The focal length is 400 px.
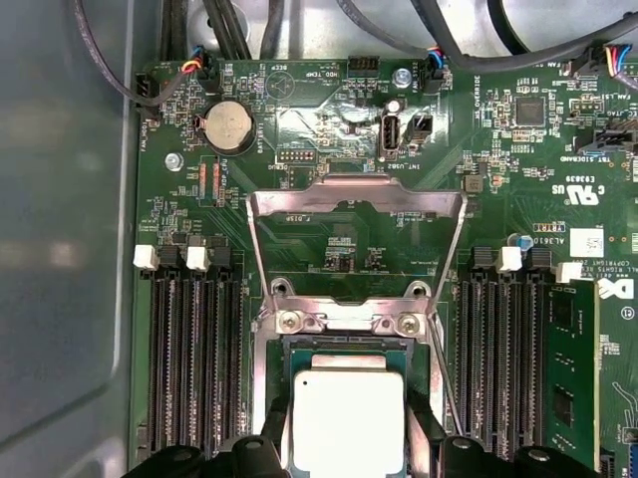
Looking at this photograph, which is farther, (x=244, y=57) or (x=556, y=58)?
(x=244, y=57)

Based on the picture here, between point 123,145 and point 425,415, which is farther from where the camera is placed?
point 123,145

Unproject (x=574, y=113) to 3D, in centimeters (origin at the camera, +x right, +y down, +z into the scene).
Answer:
(10.3, -5.3, 15.7)

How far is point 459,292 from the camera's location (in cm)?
15.7

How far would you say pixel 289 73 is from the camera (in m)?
0.16

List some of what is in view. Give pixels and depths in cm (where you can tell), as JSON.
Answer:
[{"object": "cpu cover", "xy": [356, 188]}, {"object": "green board", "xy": [300, 130], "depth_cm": 16.3}]

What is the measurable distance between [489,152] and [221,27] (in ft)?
0.42

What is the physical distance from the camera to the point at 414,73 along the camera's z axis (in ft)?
0.53

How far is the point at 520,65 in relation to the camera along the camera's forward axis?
0.15 metres

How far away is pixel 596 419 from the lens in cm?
12.2

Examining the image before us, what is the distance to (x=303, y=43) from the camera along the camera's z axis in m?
0.18

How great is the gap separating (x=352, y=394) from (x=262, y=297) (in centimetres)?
5.1

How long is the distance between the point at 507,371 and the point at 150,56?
0.20 meters

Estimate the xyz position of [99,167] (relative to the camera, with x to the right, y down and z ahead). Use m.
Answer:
(-0.081, -0.029, 0.145)

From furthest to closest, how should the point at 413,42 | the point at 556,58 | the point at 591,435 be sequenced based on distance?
1. the point at 413,42
2. the point at 556,58
3. the point at 591,435

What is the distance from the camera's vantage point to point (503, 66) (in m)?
0.15

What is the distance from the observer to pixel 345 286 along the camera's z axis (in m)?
0.16

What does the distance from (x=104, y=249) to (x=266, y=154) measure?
0.07m
